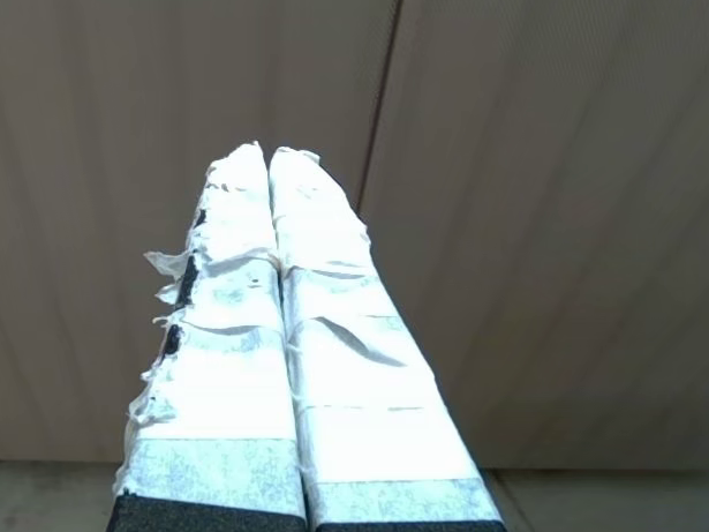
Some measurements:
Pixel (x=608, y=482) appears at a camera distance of 826 millimetres.
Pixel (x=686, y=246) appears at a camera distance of 496 millimetres.
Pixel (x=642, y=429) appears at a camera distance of 711 millimetres.
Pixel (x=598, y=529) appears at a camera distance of 798 millimetres.
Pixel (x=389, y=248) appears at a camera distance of 469 millimetres.
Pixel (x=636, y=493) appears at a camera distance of 825 millimetres.
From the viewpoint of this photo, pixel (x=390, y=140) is 394 millimetres away.
